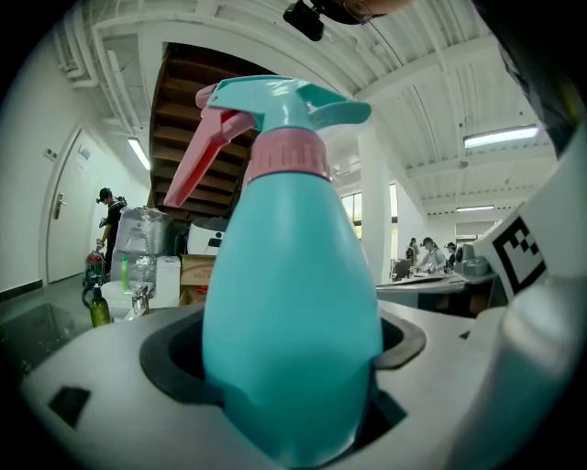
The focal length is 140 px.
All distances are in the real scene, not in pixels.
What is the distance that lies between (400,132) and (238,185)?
2493 mm

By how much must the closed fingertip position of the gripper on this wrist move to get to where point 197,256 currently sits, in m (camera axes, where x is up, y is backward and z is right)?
(-0.123, -0.818, -0.739)

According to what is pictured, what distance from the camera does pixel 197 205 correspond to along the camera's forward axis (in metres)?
1.951

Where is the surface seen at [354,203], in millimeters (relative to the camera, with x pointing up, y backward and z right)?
(1551, -6661, 3131)

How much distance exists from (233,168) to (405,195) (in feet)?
21.520

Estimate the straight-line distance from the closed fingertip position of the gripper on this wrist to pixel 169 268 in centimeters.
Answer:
108.5

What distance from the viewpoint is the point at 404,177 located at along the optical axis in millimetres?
2133

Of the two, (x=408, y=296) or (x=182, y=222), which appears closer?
(x=408, y=296)

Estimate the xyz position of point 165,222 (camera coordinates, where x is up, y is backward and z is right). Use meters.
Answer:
(0.108, -1.077, -1.261)

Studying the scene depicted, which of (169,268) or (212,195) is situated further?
(212,195)

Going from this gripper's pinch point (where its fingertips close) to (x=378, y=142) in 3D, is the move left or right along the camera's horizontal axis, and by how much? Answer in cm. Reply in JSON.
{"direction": "right", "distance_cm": 94.1}

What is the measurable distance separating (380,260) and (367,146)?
1251 mm

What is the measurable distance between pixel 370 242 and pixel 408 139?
1851mm

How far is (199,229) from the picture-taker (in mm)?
1118

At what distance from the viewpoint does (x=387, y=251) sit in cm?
112.9

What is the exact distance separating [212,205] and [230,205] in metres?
0.332

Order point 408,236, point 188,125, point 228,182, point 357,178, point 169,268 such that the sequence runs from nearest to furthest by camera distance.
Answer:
1. point 169,268
2. point 188,125
3. point 228,182
4. point 408,236
5. point 357,178

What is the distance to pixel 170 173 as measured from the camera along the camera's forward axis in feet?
4.569

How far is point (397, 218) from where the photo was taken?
538.9 cm

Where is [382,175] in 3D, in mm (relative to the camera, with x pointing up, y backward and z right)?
(571, -1171, 874)

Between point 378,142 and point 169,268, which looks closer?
point 169,268

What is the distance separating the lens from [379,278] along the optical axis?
42.83 inches

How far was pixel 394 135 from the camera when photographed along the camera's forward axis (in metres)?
1.513

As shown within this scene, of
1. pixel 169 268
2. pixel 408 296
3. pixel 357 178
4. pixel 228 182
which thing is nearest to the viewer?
pixel 408 296

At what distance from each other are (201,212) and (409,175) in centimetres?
383.4

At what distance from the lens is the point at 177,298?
748 millimetres

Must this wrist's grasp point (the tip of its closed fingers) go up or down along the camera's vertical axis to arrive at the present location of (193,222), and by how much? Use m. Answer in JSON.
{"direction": "up", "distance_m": 0.158}
